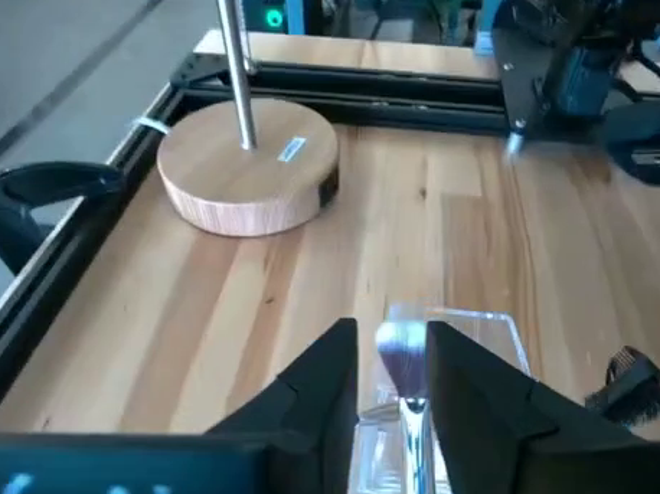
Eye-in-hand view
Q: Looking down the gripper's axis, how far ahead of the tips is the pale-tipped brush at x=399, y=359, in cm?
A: 1.6cm.
